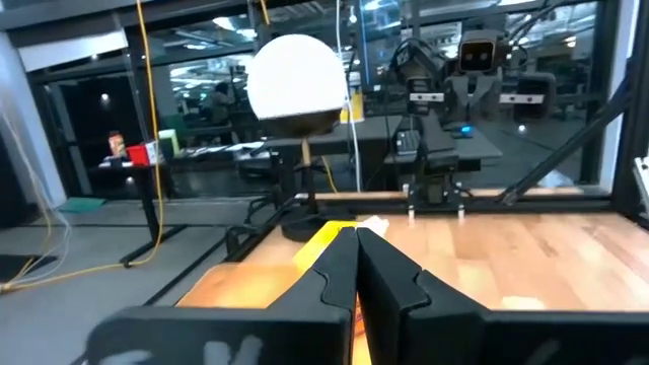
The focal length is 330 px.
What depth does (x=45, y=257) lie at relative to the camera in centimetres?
292.7

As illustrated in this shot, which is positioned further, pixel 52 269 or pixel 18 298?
pixel 52 269

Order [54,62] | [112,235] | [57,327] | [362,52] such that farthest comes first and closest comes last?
[54,62] > [112,235] > [57,327] > [362,52]

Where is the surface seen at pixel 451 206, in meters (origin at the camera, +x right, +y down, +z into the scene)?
(0.276, 0.046, 0.730)

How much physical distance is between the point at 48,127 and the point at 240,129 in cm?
270.0

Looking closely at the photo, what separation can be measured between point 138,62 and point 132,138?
2.970 feet

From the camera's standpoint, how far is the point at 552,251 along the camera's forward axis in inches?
21.19

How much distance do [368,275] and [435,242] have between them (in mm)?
564

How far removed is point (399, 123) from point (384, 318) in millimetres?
1188

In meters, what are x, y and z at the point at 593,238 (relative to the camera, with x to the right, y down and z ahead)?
(0.464, 0.092, 0.566)

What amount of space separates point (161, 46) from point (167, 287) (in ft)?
9.279

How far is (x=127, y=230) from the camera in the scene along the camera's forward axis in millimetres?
3393

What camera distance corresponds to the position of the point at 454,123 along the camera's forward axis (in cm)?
47.3

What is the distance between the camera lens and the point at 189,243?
292.6 cm

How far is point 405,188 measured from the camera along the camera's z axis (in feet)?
3.009

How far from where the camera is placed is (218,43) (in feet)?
11.733

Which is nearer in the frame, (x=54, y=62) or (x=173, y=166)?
(x=173, y=166)

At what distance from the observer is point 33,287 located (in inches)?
94.54

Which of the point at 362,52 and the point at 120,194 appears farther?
the point at 120,194

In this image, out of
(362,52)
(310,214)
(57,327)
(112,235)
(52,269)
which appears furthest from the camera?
(112,235)

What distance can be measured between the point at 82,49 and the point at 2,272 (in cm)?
249.1

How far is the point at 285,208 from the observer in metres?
0.830

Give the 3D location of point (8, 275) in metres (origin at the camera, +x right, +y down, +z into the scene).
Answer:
(-2.592, 0.727, 2.645)
